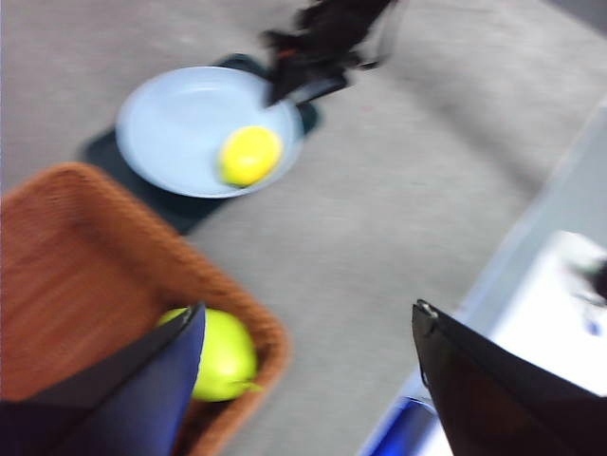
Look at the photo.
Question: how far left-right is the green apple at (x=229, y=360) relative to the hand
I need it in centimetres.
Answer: left: 6.4 centimetres

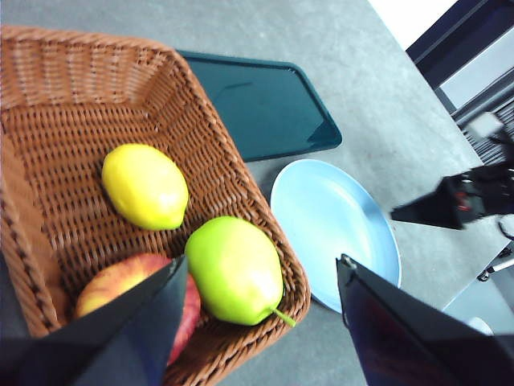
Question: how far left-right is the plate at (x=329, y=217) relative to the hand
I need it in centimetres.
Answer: right: 8.6 centimetres

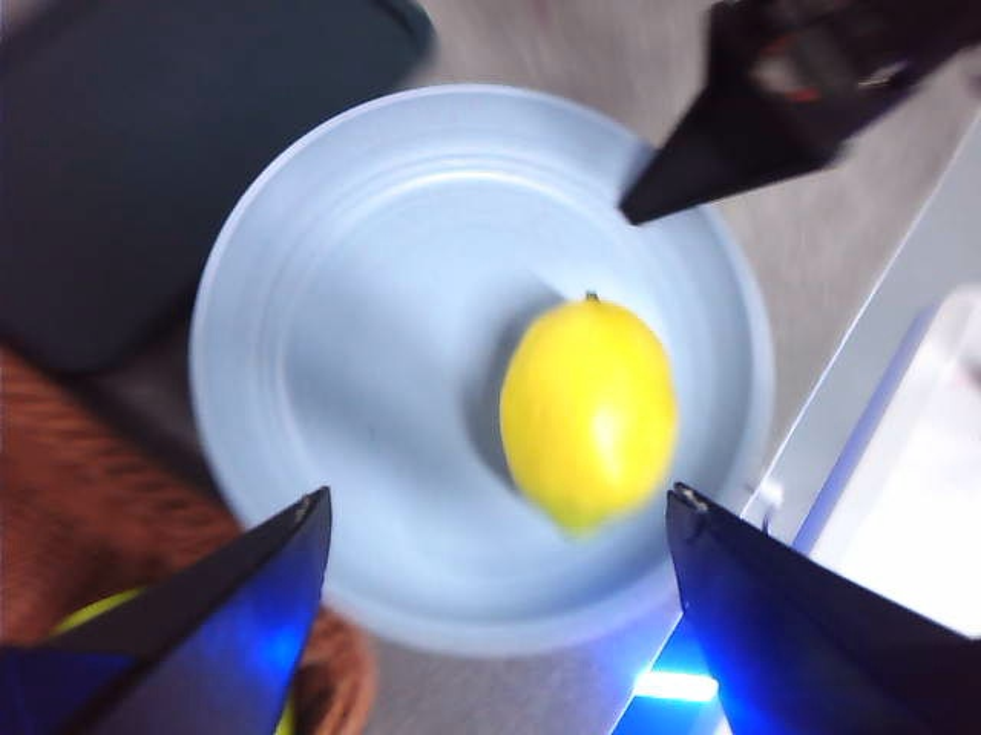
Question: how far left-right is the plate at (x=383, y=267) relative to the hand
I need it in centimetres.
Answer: left: 5.0 centimetres

